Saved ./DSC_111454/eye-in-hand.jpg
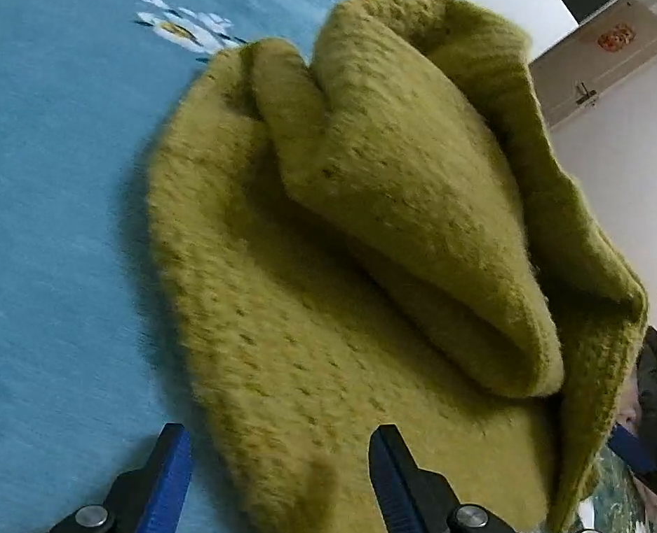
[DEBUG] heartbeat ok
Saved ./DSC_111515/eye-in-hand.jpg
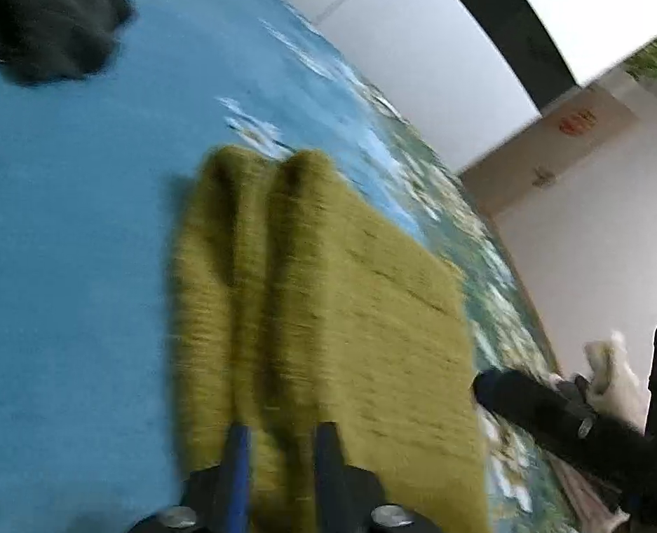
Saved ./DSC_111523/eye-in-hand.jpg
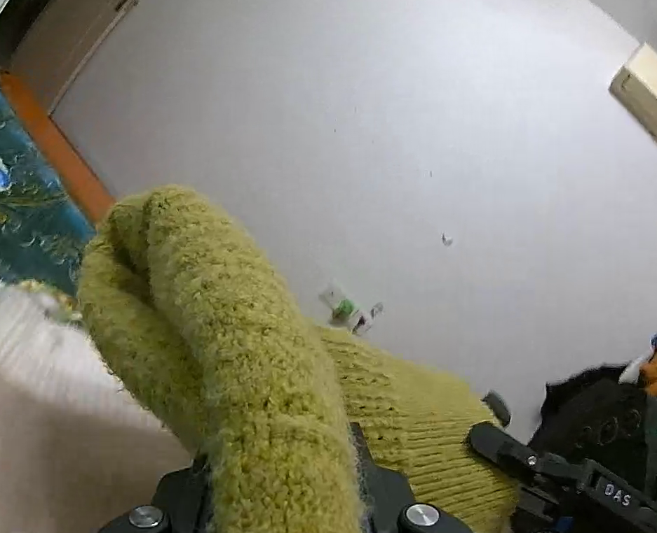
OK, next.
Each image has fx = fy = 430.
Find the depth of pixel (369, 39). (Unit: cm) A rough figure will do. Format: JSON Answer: {"value_cm": 180}
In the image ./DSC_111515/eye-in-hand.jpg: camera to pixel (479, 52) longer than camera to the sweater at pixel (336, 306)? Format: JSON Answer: {"value": true}
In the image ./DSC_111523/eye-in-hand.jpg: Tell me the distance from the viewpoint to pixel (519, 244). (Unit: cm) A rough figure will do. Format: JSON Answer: {"value_cm": 163}
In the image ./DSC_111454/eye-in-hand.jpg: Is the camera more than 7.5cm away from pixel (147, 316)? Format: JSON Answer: {"value": true}
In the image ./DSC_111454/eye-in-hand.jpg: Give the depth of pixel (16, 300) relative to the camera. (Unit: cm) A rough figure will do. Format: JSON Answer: {"value_cm": 11}
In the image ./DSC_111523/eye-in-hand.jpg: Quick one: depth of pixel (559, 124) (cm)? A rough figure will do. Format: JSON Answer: {"value_cm": 158}
